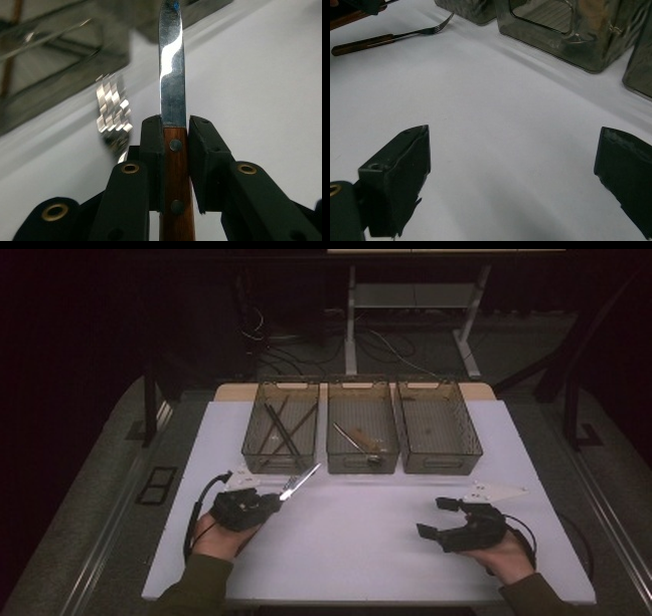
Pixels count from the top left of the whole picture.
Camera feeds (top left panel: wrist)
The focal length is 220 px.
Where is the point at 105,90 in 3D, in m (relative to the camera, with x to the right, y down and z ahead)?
(-0.049, -0.027, 0.195)

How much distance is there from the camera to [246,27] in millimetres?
260

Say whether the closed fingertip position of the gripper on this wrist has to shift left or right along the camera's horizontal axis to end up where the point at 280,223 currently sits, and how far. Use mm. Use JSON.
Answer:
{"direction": "right", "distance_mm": 19}

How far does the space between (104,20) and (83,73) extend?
0.152 feet

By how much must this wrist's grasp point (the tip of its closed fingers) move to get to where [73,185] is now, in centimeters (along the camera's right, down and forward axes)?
(-6.8, 3.8, 3.8)

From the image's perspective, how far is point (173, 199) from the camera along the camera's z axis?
0.08 metres

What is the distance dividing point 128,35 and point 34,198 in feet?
0.47

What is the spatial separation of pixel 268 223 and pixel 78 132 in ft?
0.50

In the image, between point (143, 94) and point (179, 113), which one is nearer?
point (179, 113)

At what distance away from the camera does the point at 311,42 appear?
10.13 inches

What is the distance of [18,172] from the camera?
0.15 m

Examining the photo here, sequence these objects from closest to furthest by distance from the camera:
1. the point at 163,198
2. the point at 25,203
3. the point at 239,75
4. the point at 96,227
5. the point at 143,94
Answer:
the point at 96,227 < the point at 163,198 < the point at 25,203 < the point at 143,94 < the point at 239,75

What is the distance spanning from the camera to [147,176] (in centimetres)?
6.5

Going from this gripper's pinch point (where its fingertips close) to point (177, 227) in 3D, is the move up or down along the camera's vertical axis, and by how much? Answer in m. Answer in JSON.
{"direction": "down", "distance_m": 0.031}

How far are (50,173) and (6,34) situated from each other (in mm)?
93

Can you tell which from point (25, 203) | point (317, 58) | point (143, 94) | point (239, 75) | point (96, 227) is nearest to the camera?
point (96, 227)

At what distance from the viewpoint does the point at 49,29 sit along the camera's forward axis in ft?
0.42

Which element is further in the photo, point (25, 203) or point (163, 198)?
point (25, 203)

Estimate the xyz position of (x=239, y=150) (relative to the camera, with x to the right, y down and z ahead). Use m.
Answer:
(0.064, 0.024, 0.178)

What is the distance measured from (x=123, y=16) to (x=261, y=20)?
0.19 m

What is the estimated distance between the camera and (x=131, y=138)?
0.17m

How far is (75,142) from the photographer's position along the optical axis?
0.17 meters

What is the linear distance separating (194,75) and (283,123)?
90 mm

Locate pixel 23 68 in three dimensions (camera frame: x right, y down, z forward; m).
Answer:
(-0.127, -0.049, 0.197)

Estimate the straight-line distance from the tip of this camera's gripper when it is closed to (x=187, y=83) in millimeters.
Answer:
106

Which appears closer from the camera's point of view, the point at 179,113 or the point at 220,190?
the point at 220,190

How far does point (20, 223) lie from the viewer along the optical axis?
0.14m
